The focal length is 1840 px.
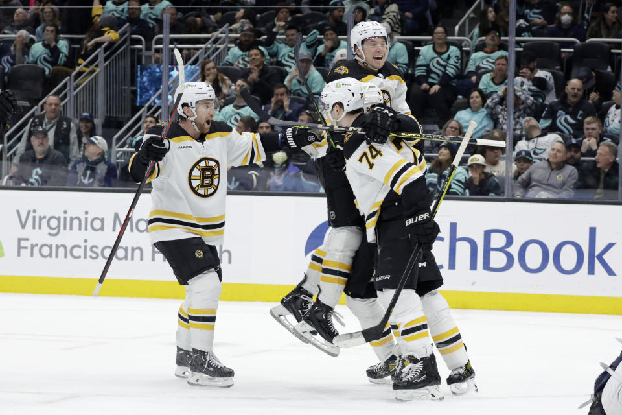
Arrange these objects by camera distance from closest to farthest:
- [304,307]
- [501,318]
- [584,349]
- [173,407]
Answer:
1. [173,407]
2. [304,307]
3. [584,349]
4. [501,318]

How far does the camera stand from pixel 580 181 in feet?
42.6

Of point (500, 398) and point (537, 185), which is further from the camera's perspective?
point (537, 185)

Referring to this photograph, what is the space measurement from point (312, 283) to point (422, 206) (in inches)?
60.0

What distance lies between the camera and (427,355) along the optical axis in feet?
24.1

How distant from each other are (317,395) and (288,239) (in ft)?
20.7

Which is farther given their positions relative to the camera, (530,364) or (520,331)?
(520,331)

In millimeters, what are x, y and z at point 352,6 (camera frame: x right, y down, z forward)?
(323, -1555, 14203)

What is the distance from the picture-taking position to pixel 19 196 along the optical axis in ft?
47.8

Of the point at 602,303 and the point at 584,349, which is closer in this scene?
the point at 584,349

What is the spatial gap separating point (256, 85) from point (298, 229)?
128 centimetres

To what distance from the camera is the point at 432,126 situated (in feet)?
44.7

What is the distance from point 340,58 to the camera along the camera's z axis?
13.9 meters

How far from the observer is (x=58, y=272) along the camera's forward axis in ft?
47.6

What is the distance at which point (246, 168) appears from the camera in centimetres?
1391

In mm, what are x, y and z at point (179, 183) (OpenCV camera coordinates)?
(-581, -108, 8141)

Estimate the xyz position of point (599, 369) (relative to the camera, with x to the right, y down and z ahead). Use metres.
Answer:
(1.44, 0.81, 9.17)

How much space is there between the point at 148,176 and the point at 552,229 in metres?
5.63

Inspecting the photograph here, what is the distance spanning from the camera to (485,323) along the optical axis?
12156mm

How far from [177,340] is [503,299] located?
16.9 feet

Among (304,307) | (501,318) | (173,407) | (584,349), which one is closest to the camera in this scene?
(173,407)

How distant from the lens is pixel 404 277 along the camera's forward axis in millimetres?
7281

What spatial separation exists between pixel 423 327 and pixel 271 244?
6.64 m
